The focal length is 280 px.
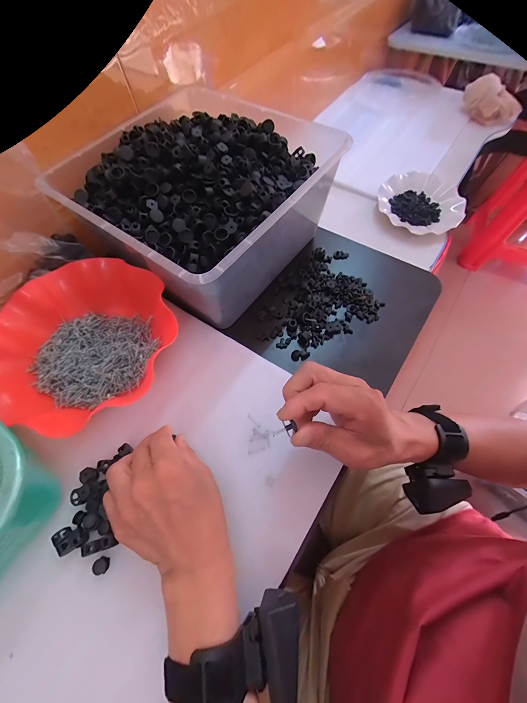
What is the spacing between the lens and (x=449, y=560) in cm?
28.6

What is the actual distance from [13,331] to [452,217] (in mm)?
840

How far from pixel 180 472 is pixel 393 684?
24.8 cm

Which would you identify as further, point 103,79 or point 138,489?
point 103,79

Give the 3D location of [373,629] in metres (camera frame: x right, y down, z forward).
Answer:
(0.113, 0.285, 0.288)

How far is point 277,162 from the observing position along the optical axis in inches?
14.56

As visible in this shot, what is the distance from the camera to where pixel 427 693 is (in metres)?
0.217

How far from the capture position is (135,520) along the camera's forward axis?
0.227 metres

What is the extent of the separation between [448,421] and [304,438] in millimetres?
174

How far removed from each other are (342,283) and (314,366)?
228mm

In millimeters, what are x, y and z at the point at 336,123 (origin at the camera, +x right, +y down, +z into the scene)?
(243, -763, 935)

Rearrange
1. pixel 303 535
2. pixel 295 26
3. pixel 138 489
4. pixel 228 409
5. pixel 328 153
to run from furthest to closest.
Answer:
pixel 295 26
pixel 328 153
pixel 228 409
pixel 303 535
pixel 138 489

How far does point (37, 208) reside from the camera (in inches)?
14.10

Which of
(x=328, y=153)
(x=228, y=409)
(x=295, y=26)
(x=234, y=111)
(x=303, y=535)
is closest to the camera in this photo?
(x=303, y=535)

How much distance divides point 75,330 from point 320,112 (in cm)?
100.9

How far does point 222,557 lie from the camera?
238 millimetres

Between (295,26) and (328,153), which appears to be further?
(295,26)

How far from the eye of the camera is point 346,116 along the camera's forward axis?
35.51 inches

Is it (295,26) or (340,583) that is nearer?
(340,583)

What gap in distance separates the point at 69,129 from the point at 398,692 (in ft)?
2.219

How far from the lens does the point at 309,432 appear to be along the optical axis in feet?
0.751

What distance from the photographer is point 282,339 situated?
0.392 meters

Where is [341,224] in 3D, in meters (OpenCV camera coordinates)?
(0.192, -0.312, 0.687)
